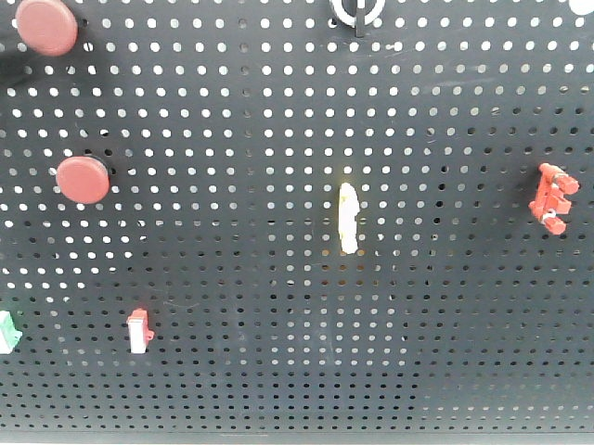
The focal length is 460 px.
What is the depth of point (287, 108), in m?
0.35
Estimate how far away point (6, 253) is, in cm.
40.3
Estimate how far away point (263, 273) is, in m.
0.41
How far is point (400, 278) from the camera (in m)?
0.42
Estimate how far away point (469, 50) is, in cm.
33.1
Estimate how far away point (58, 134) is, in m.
0.36
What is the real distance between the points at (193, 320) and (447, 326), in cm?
24.5
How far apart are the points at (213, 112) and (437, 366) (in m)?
0.33
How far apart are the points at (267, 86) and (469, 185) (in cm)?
18.4
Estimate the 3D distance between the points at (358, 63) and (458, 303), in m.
0.24
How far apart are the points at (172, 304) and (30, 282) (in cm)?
12.8
